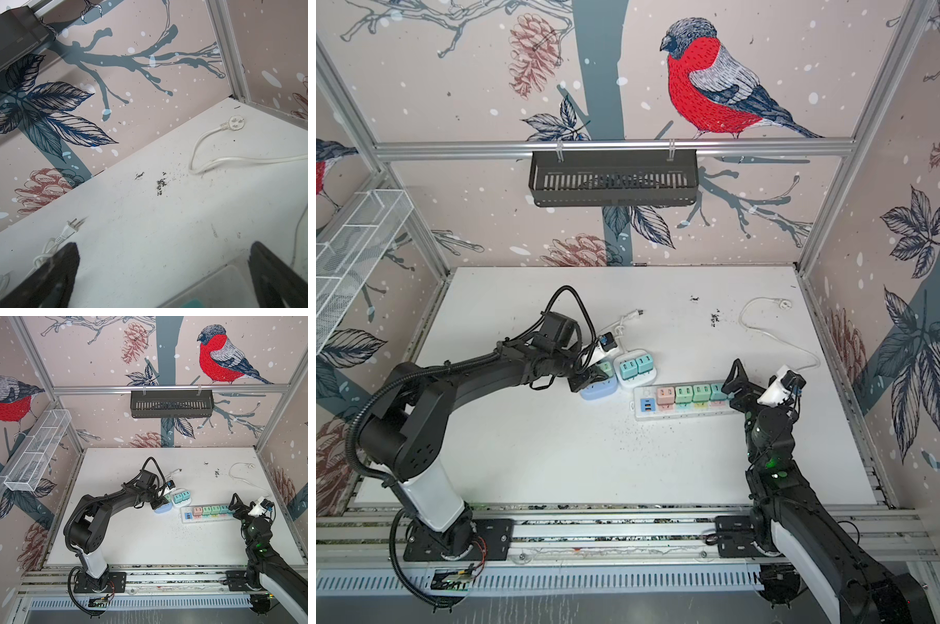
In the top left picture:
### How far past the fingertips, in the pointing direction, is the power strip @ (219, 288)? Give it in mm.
47mm

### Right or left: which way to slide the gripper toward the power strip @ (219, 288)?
right

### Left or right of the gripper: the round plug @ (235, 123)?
right

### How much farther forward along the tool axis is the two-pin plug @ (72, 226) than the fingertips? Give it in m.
0.223m

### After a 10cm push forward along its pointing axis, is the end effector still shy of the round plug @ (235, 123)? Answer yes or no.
yes

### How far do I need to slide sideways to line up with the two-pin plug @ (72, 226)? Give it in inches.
left: 8.2in

